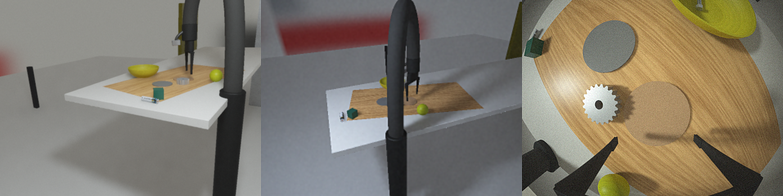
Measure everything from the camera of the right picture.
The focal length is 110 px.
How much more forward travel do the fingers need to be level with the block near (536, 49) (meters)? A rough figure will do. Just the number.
0.02

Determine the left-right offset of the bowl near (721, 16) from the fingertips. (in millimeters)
right 123

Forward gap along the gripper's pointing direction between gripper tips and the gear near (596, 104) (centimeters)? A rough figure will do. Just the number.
2

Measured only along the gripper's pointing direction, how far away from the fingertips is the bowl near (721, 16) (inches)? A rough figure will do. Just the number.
1

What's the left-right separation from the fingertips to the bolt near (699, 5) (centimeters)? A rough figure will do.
right 7

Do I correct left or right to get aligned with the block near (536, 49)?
left

